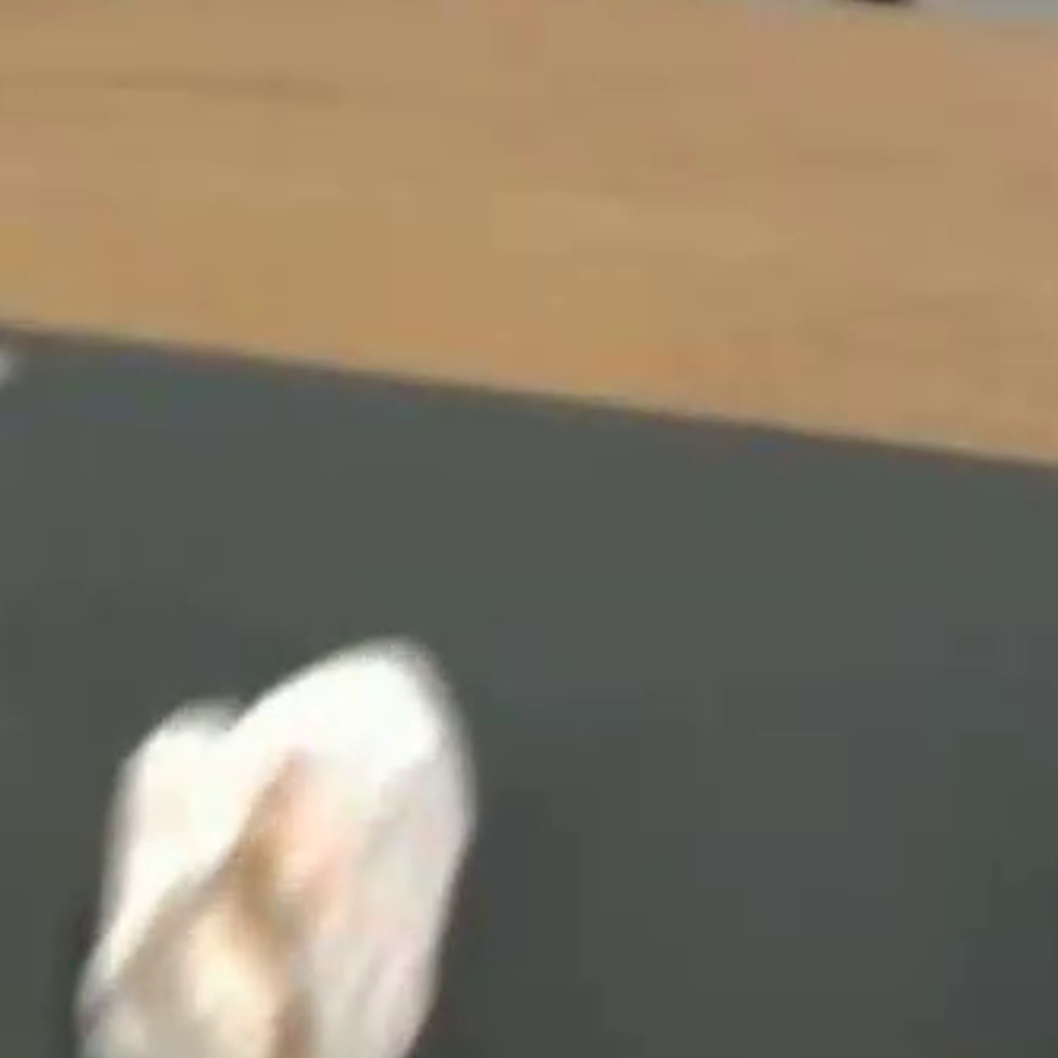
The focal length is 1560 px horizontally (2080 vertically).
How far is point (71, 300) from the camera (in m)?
0.375
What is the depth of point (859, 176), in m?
0.430
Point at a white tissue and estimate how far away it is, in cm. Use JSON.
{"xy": [293, 827], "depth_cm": 19.0}
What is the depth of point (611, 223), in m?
0.408
